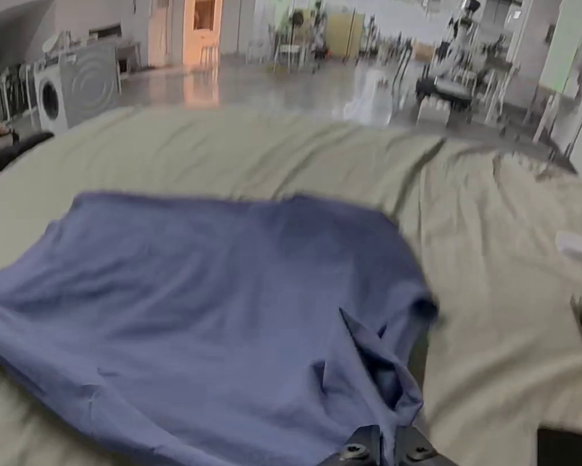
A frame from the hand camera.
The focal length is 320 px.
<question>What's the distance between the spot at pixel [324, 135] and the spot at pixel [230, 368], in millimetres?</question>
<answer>Around 697 mm.</answer>
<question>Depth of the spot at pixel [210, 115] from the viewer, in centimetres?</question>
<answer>106.3 cm from the camera.</answer>
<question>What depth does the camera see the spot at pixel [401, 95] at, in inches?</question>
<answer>It's roughly 167.4 in from the lens.</answer>
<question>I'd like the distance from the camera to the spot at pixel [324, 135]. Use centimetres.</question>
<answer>85.3 cm.</answer>
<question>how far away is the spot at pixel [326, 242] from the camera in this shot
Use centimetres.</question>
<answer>Close to 42.2 cm.</answer>
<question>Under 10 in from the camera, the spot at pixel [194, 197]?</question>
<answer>nope</answer>
